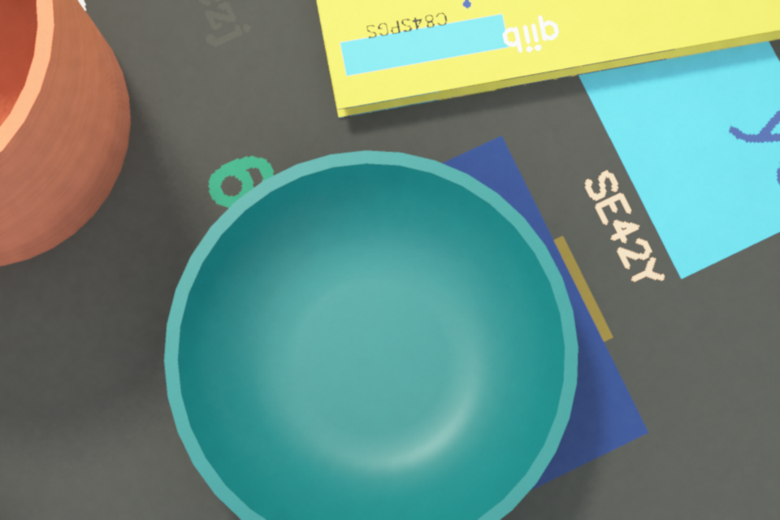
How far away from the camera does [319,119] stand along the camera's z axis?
0.995 feet

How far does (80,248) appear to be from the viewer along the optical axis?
29.8cm

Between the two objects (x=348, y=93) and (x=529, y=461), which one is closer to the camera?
(x=529, y=461)

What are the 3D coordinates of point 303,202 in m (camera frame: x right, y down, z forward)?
(-0.020, -0.013, 0.283)

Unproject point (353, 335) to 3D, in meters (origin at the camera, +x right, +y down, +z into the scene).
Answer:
(-0.009, 0.018, 0.293)

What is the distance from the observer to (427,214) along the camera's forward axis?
0.29 m

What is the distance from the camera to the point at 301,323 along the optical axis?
293 mm

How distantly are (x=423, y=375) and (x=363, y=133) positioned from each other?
0.06m

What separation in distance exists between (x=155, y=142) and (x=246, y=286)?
0.150ft

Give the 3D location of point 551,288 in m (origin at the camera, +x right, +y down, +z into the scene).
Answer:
(0.037, 0.006, 0.274)

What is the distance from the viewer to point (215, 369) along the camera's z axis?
28.1cm

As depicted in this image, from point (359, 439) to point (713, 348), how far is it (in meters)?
0.09

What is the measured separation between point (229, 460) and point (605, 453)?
0.301 feet

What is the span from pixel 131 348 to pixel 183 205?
0.123ft

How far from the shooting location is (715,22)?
299mm

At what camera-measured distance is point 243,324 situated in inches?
11.33

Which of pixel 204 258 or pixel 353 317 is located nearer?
pixel 204 258

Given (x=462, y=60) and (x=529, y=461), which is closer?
(x=529, y=461)

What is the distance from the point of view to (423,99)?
304 mm

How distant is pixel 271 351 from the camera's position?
0.29 metres
